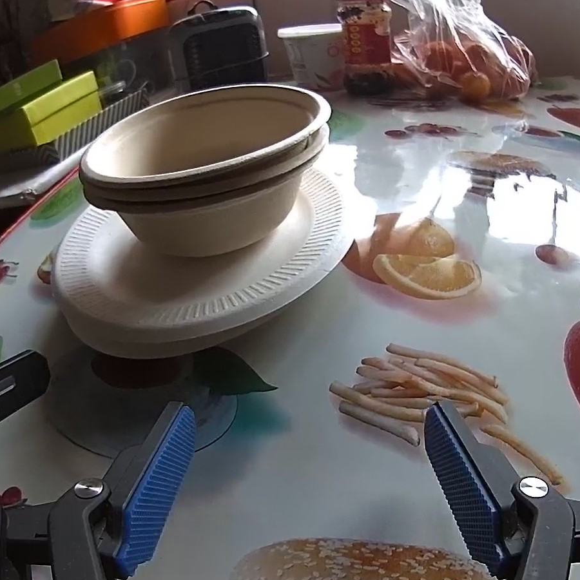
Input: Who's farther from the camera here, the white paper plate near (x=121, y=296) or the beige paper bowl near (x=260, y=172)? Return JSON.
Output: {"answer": "white paper plate"}
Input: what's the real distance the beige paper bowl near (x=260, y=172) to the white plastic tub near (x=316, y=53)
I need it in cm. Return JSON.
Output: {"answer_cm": 40.2}
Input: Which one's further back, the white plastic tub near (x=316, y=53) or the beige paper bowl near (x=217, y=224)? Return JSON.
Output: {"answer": "white plastic tub"}
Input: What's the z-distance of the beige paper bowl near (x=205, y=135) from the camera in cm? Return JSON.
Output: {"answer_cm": 23.1}
